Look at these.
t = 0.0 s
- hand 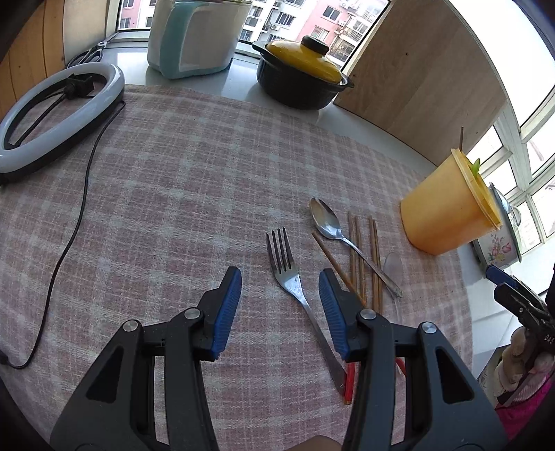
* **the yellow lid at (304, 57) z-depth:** 26cm.
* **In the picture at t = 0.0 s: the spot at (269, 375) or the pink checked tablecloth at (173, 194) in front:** The spot at (269, 375).
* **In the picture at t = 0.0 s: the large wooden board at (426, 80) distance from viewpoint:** 34cm.
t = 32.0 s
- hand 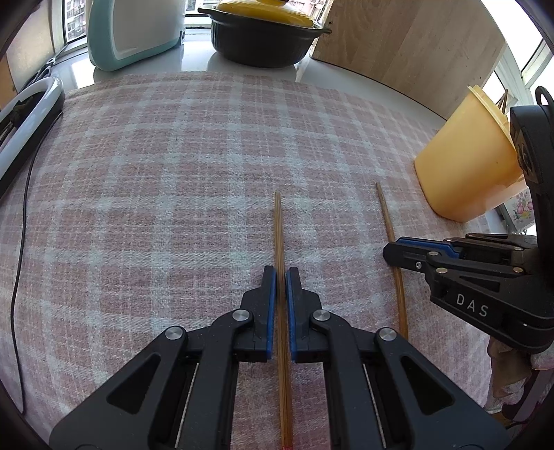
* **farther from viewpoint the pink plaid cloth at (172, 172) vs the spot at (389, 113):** The spot at (389, 113).
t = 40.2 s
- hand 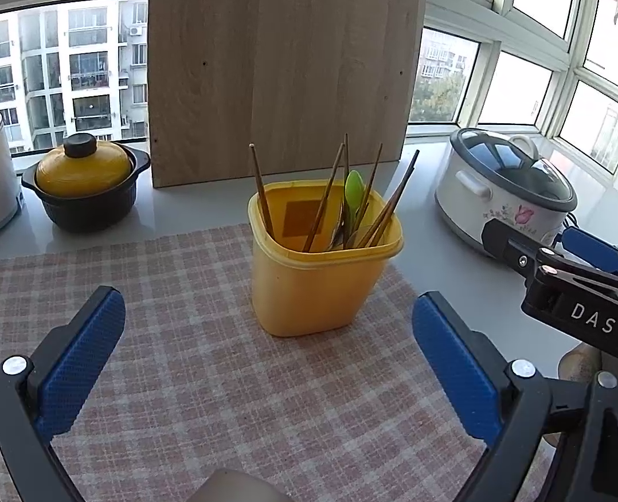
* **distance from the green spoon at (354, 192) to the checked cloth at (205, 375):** 25cm.
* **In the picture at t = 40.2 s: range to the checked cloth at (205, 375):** 34cm.
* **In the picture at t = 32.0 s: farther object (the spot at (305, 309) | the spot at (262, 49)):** The spot at (262, 49).
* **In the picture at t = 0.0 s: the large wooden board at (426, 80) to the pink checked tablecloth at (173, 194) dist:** 57cm.
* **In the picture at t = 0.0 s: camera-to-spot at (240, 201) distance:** 20cm.
